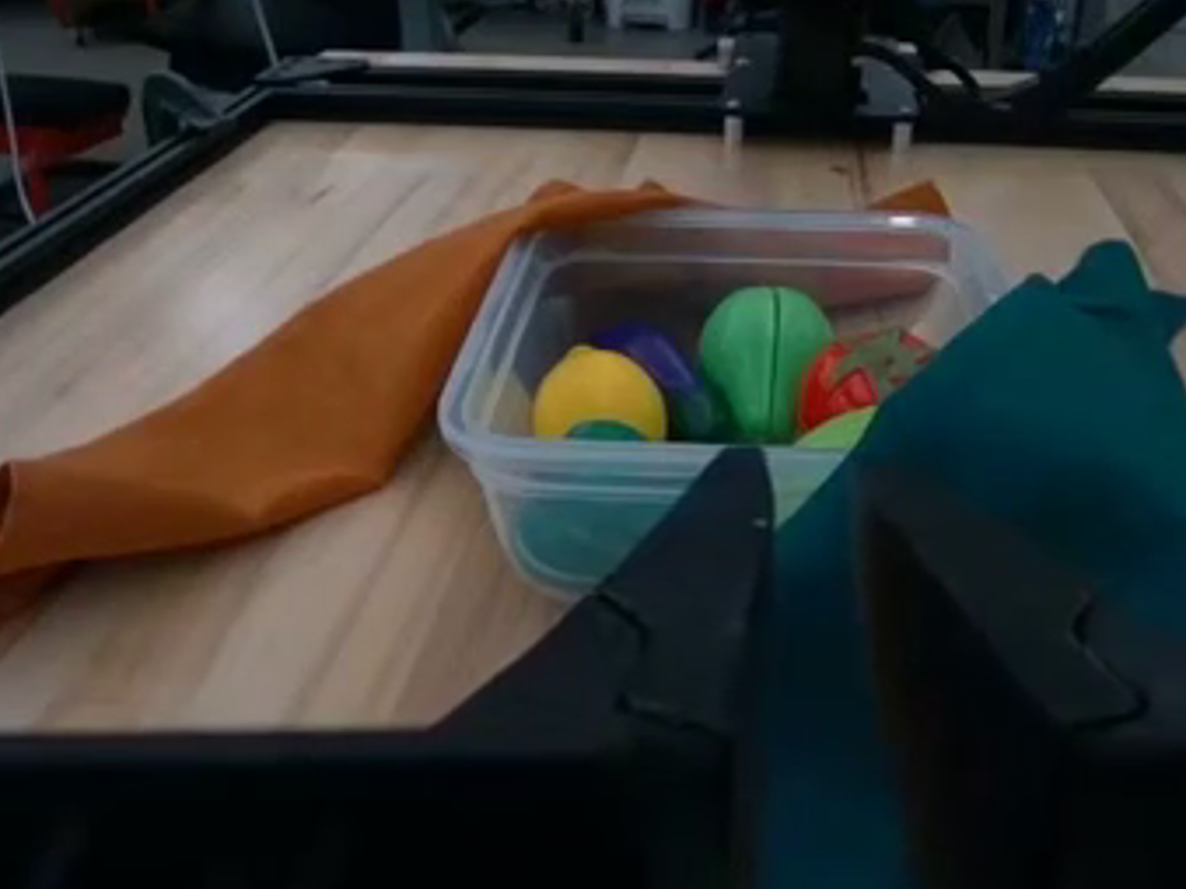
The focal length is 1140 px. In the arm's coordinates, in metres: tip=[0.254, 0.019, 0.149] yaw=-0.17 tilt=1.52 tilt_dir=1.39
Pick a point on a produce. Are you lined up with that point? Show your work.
Produce: pixel (764, 344)
Where the gripper would land, going straight down: below the image
Offset right in the image ≈ 0.012 m
Offset up in the image ≈ 0.270 m
Image right, in the arm's axes = (cos(yaw), sin(yaw)) = (cos(-0.17), sin(-0.17)) = (0.986, -0.169)
Image up, in the arm's axes = (-sin(yaw), cos(yaw)) = (0.169, 0.986)
Move = offset right × image right + offset up × image up = 0.012 × (0.986, -0.169) + 0.270 × (0.169, 0.986) = (0.057, 0.264) m
Target = tip + move = (0.254, 0.019) + (0.057, 0.264) = (0.311, 0.283) m
Distance to move = √(0.057² + 0.264²) = 0.270 m
Lined up (within 0.02 m)? 0.270 ≥ 0.02, so no
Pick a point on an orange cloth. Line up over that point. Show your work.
Orange cloth: pixel (250, 428)
Where the gripper would land, going straight down: below the image
Offset right in the image ≈ -0.167 m
Offset up in the image ≈ 0.259 m
Image right, in the arm's axes = (cos(yaw), sin(yaw)) = (cos(-0.17), sin(-0.17)) = (0.986, -0.169)
Image up, in the arm's axes = (-sin(yaw), cos(yaw)) = (0.169, 0.986)
Move = offset right × image right + offset up × image up = -0.167 × (0.986, -0.169) + 0.259 × (0.169, 0.986) = (-0.121, 0.284) m
Target = tip + move = (0.254, 0.019) + (-0.121, 0.284) = (0.133, 0.303) m
Distance to move = √((-0.121)² + 0.284²) = 0.309 m
Lined up already (within 0.02 m)? 0.309 ≥ 0.02, so no
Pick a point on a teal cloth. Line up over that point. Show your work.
Teal cloth: pixel (1072, 467)
Where the gripper would land, going straight down: below the image
Offset right in the image ≈ 0.081 m
Offset up in the image ≈ 0.147 m
Image right, in the arm's axes = (cos(yaw), sin(yaw)) = (cos(-0.17), sin(-0.17)) = (0.986, -0.169)
Image up, in the arm's axes = (-sin(yaw), cos(yaw)) = (0.169, 0.986)
Move = offset right × image right + offset up × image up = 0.081 × (0.986, -0.169) + 0.147 × (0.169, 0.986) = (0.105, 0.131) m
Target = tip + move = (0.254, 0.019) + (0.105, 0.131) = (0.359, 0.150) m
Distance to move = √(0.105² + 0.131²) = 0.168 m
Lined up already (within 0.02 m)? 0.168 ≥ 0.02, so no
